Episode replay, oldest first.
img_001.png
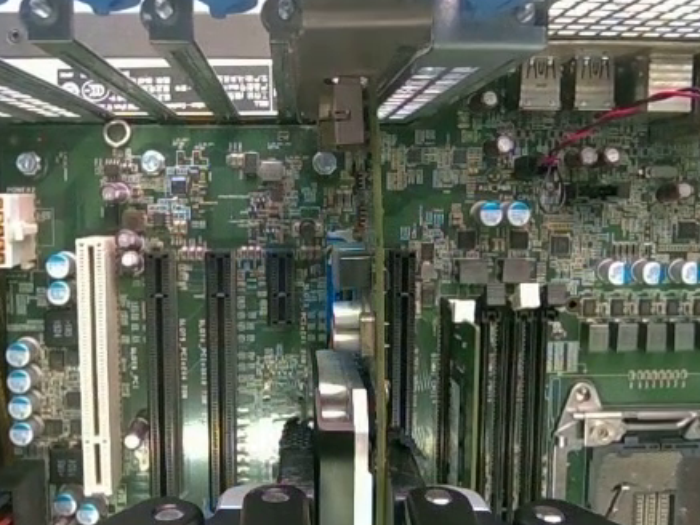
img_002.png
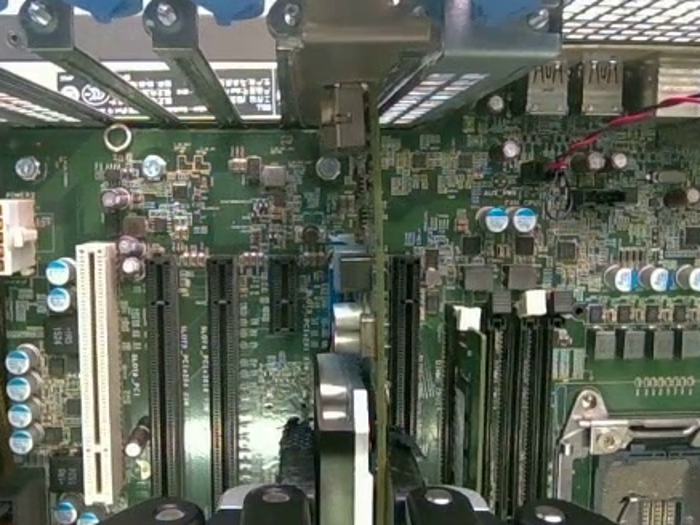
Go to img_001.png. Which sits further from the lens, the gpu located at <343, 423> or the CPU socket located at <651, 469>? The CPU socket
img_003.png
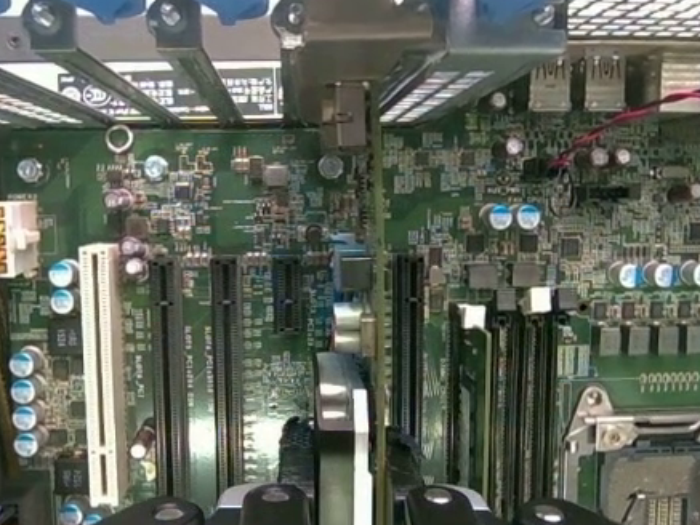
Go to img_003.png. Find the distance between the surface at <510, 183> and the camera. 218 mm
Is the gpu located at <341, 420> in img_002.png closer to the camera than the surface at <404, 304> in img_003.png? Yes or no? Yes
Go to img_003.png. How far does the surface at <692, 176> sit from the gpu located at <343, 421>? 165 mm
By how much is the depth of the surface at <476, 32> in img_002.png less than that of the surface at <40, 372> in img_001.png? 107 mm
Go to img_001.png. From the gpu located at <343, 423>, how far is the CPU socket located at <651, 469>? 158 mm
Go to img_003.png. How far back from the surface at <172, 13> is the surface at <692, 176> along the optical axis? 126 mm
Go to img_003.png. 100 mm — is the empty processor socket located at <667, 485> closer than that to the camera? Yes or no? No
